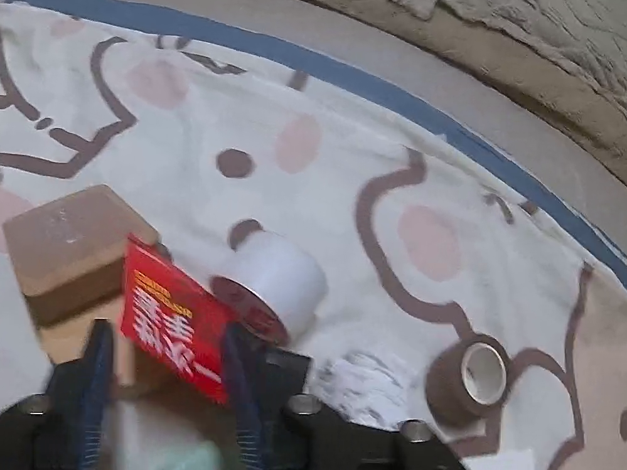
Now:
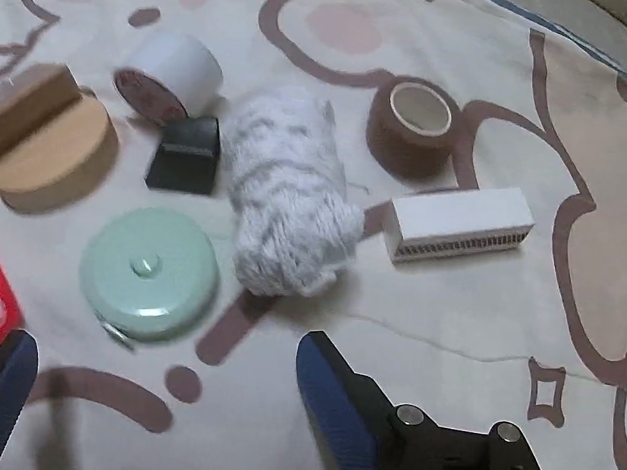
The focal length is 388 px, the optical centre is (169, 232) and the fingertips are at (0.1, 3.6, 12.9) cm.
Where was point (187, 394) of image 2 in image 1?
out of view
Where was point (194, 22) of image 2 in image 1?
[289, 191]
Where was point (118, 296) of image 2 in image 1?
out of view
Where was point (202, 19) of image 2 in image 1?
[298, 189]
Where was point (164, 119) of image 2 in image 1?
[253, 325]
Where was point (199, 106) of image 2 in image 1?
[298, 330]
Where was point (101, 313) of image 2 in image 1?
out of view
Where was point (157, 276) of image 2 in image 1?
out of view
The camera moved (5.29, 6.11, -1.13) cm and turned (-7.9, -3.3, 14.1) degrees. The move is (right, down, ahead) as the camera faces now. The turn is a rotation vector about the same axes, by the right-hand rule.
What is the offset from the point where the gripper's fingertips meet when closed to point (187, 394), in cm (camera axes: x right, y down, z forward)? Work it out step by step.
In image 1: out of view, so can't triangulate
Depth by eye: about 12.0 cm
Right of the camera: about 0.6 cm
Down from the camera: about 5.3 cm
From the fingertips = (right, down, depth) - fingertips = (0.6, 5.3, 12.0) - (0.1, 3.6, 12.9) = (0.5, 1.7, -0.9) cm
Between the fingers? maybe
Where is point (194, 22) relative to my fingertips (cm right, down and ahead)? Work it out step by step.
In image 1: (289, 191)
Lens distortion: large, but it has little effect on this depth
With the camera's turn undone = (289, 191) rotated by (7.9, 3.3, -14.1) degrees = (297, 102)
Shift in x = 297 - 194 = 103 px
Pixels from centre = 297 - 169 = 128 px
Depth = (focal length * move right - pixels from centre * move ahead) / shift = (388 * 5.29 - 128 * (-1.13)) / 103 = (2052.52 - (-144.64)) / 103 = 2197.16 / 103 = 21.3 cm
Right of the camera: about 1.5 cm
Down from the camera: about -12.9 cm
From the fingertips = (right, down, depth) - fingertips = (1.5, -12.9, 21.3) - (0.1, 3.6, 12.9) = (1.4, -16.5, 8.4) cm
Between the fingers? no
